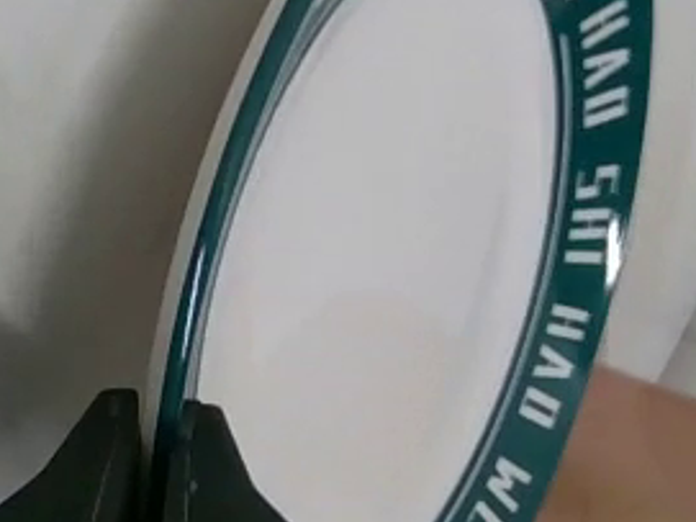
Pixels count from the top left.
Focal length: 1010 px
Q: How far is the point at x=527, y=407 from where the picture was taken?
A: ~29.3 centimeters
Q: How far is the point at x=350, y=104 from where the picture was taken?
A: ~18.5 centimeters
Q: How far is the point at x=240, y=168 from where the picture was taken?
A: ~12.5 centimeters
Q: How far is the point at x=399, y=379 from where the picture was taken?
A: ~25.4 centimeters
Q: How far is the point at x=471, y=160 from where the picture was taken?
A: ~24.9 centimeters
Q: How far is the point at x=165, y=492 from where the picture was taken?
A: ~10.2 centimeters
